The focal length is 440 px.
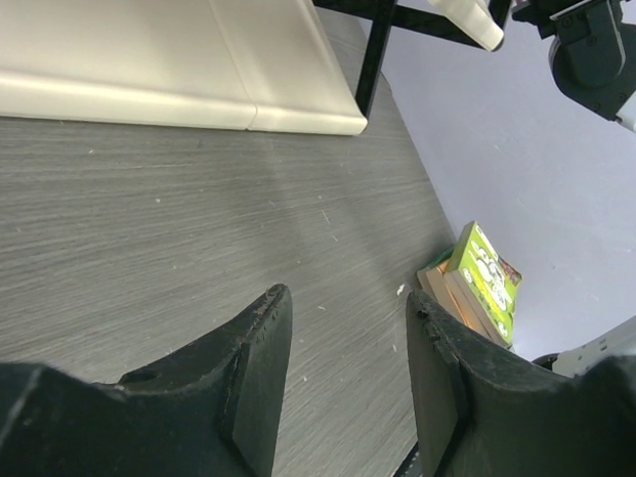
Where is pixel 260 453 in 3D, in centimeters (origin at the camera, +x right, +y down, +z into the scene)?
(-1.3, 4.8, 9.8)

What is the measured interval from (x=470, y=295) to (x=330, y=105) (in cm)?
30.5

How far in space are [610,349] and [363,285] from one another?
26.7 centimetres

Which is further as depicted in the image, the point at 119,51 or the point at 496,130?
the point at 496,130

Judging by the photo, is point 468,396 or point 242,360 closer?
point 468,396

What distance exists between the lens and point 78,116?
0.308m

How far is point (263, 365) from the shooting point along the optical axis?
0.102 meters

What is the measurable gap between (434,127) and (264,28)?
1.339 ft

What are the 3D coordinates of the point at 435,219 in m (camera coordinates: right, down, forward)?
(0.208, -0.033, 0.762)

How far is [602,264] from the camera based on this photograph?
68.5cm

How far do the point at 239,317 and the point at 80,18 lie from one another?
303mm

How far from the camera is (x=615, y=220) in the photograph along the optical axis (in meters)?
0.665

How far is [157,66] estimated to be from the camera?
1.169 ft

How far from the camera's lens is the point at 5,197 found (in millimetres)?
263

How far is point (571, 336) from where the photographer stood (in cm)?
73.0

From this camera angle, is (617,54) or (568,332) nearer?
(617,54)

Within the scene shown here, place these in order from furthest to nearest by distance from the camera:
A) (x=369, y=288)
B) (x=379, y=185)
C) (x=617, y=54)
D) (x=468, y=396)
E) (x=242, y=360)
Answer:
(x=379, y=185) → (x=369, y=288) → (x=617, y=54) → (x=242, y=360) → (x=468, y=396)

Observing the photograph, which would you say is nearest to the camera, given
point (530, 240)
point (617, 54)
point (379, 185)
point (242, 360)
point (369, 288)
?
point (242, 360)

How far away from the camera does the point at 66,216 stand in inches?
11.19

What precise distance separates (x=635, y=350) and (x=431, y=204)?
1.383 ft

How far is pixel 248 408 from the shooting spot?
0.088 m

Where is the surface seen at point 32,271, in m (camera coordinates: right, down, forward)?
(-0.158, 0.019, 0.258)

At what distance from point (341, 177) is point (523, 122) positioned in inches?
14.63
